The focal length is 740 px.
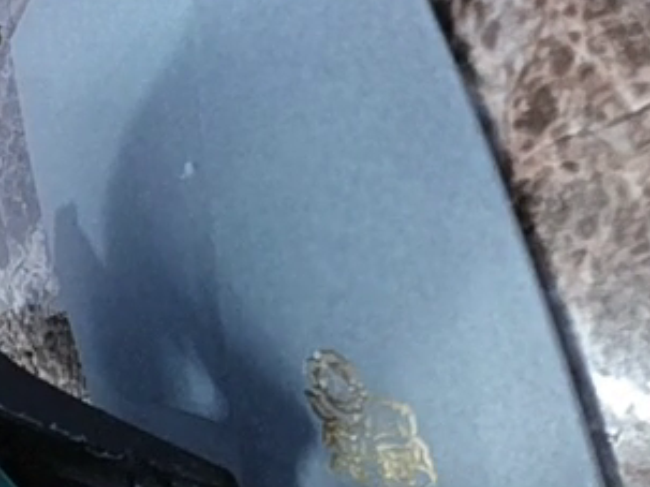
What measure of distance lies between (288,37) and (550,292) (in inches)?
1.74

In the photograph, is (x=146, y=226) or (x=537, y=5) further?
(x=146, y=226)

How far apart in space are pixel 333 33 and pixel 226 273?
0.04 m

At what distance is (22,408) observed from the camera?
8.9 centimetres

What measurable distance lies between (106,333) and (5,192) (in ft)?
0.22

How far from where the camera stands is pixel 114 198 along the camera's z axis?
0.423ft

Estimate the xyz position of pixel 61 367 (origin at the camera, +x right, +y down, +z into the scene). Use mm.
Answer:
(-64, 31, 169)

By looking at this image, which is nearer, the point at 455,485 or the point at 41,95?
the point at 455,485

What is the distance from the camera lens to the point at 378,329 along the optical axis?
0.272ft

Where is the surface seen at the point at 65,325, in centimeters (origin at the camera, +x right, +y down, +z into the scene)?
(-5.9, 1.9, 16.0)

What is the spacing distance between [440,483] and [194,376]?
0.05 meters

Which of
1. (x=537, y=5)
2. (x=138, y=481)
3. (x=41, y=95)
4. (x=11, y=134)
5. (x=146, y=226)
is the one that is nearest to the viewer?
(x=537, y=5)

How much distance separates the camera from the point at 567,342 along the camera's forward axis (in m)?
0.07

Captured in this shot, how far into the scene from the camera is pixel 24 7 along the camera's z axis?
0.16 meters

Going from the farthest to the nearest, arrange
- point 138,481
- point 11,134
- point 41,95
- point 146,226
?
point 11,134 > point 41,95 > point 146,226 > point 138,481

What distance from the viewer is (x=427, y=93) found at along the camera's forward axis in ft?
0.24

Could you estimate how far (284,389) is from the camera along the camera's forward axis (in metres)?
0.10

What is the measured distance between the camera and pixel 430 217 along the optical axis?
0.247 ft

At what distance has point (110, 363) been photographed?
5.55 inches

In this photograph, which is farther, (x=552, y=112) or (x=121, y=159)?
(x=121, y=159)

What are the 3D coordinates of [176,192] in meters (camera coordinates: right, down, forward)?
(-0.023, -0.008, 0.112)

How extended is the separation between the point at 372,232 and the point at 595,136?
0.094ft

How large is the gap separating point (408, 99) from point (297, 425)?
0.153 ft
